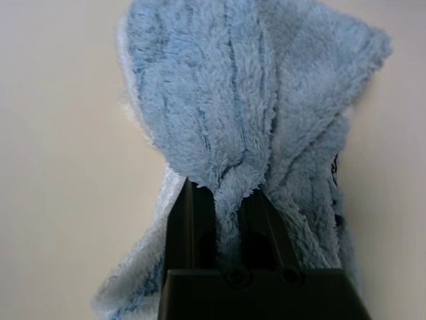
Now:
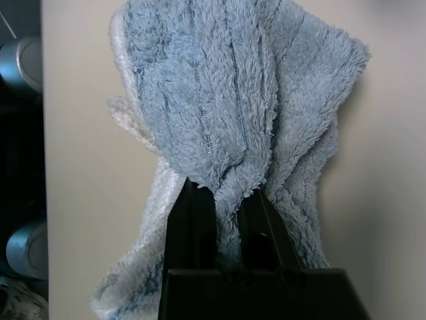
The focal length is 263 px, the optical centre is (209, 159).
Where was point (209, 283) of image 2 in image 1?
on the gripper
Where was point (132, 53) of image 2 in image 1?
moved
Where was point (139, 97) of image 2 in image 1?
moved
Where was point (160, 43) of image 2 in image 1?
moved
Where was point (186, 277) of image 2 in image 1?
on the gripper
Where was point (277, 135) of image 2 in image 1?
moved
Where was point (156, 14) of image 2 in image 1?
moved
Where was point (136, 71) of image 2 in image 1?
moved
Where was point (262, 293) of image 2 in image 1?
on the gripper
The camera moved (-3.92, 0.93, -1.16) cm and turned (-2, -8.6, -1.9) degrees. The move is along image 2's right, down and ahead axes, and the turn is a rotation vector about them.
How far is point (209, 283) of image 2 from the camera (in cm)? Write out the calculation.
Same point in image 1: it moves with the camera, so can't triangulate
Depth ≈ 6.2 cm
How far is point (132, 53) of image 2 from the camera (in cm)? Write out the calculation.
Same point in image 1: it moved, so can't triangulate
Depth ≈ 11.4 cm
